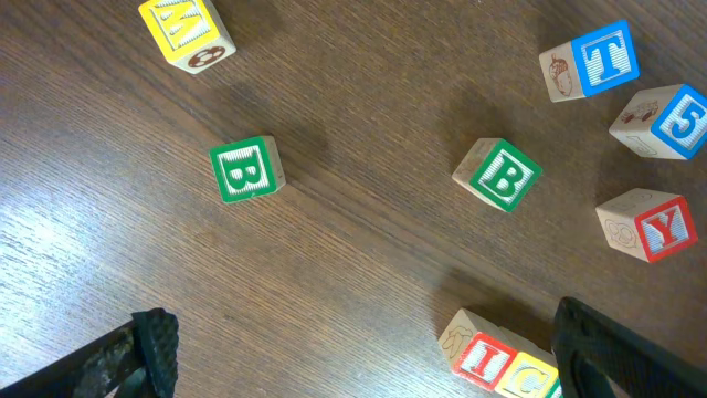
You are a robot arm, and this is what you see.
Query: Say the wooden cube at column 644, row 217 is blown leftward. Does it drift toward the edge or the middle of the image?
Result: the middle
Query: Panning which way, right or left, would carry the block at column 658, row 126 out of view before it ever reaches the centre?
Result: left
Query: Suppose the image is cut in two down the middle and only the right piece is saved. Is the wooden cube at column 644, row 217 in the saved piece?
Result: yes
